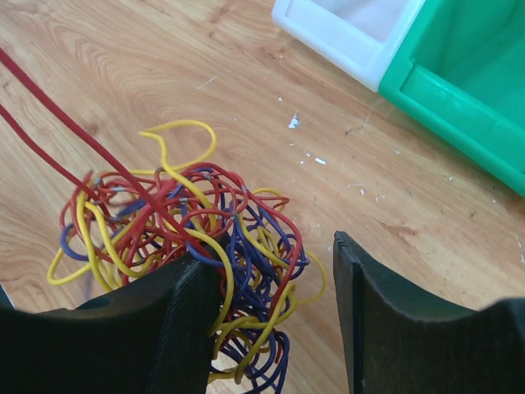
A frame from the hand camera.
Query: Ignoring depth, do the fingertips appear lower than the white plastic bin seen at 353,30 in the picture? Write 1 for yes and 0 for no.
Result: 1.
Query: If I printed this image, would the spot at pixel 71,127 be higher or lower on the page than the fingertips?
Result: Higher.
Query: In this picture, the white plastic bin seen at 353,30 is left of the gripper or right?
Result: Right.
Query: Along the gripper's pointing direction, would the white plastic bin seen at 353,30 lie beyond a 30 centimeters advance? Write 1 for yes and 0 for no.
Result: 0
